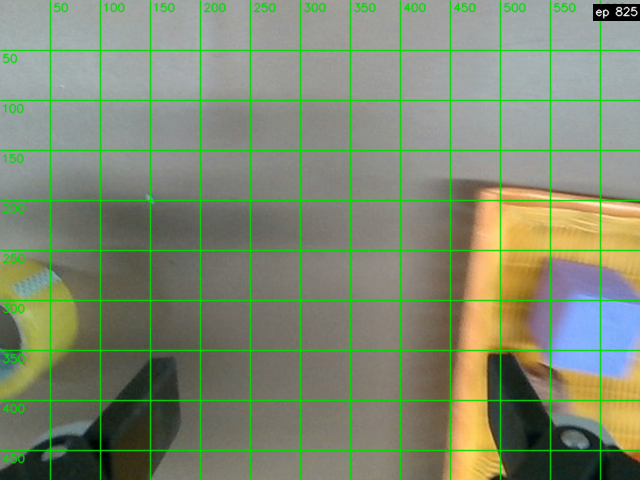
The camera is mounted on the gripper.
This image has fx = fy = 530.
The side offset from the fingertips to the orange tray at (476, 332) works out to 3.5 inches to the right.
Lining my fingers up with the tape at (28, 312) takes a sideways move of 10.5 inches to the left.
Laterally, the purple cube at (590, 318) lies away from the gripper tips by 6.7 inches to the right.
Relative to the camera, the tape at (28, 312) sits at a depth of 16.8 inches.
